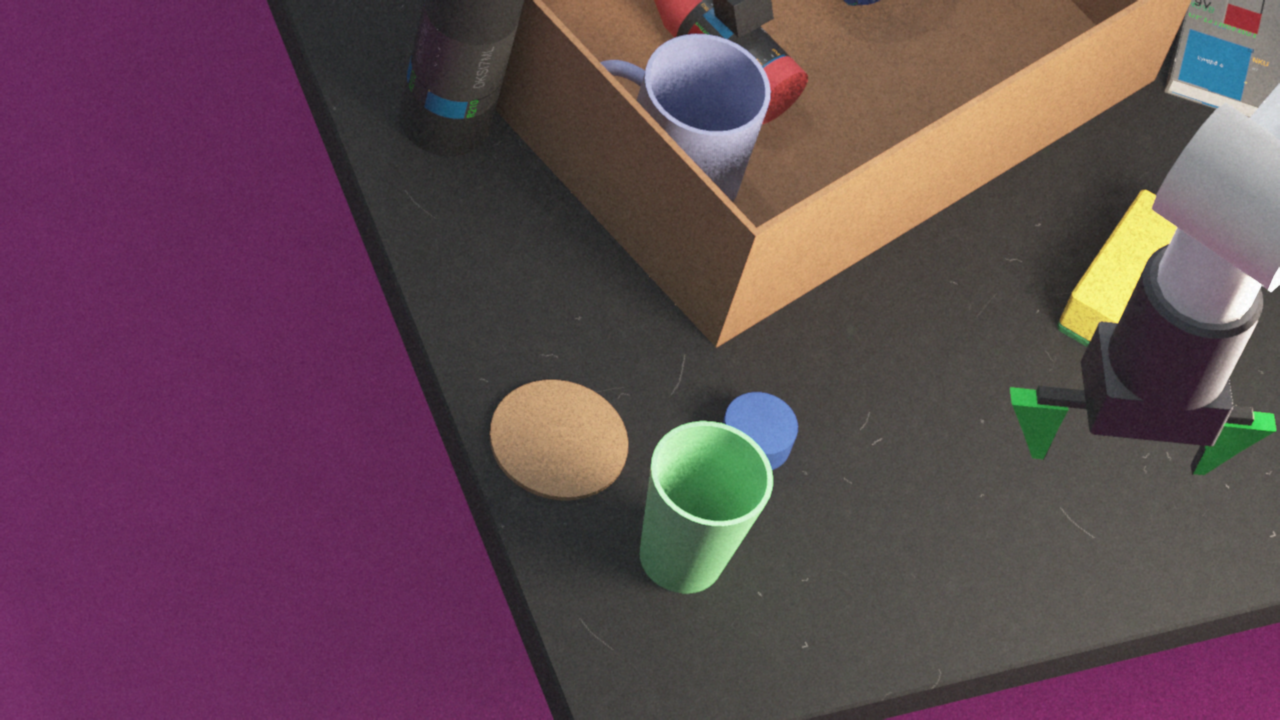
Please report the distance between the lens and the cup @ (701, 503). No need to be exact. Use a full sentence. The cup @ (701, 503) has a depth from the camera of 260 centimeters.
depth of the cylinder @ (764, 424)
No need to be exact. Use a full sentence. Along the camera's viewing axis, the cylinder @ (764, 424) is 265 centimeters out.
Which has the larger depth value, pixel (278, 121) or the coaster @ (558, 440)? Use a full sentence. Out of pixel (278, 121) and the coaster @ (558, 440), the one further from the camera is pixel (278, 121).
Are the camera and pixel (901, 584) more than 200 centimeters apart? yes
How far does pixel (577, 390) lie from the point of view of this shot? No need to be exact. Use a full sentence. Measured from the camera, pixel (577, 390) is 266 centimeters away.
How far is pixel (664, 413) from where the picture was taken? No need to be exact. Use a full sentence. From the look of it, pixel (664, 413) is 266 centimeters from the camera.
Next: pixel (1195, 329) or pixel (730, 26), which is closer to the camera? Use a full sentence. Pixel (1195, 329) and pixel (730, 26) differ in depth, and the closer of them is pixel (1195, 329).
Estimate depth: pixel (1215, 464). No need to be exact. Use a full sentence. From the look of it, pixel (1215, 464) is 228 centimeters from the camera.
